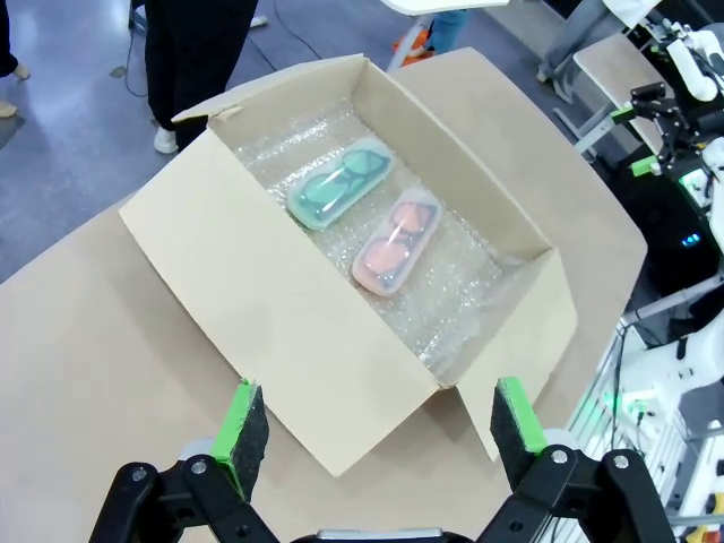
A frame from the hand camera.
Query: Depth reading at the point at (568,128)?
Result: 245.6 cm
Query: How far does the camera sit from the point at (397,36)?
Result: 219.3 cm
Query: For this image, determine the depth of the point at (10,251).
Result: 109.1 cm
